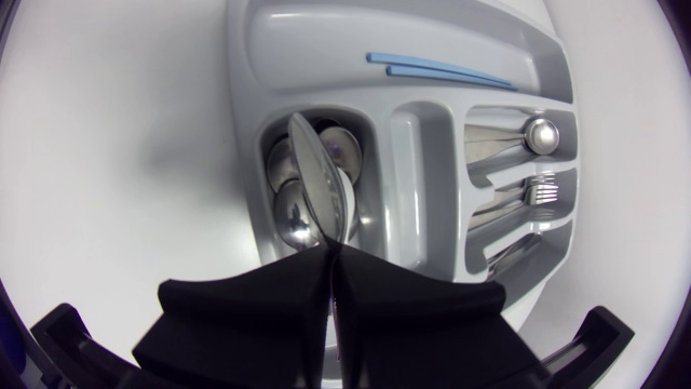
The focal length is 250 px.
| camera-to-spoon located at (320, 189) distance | 3.8 inches |
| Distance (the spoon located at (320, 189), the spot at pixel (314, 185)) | 0.1 inches |
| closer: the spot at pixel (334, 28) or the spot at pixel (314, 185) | the spot at pixel (314, 185) |
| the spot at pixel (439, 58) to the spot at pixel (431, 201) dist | 4.6 inches |
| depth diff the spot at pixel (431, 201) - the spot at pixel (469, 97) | 1.2 inches |
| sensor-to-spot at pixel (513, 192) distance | 8.5 inches |
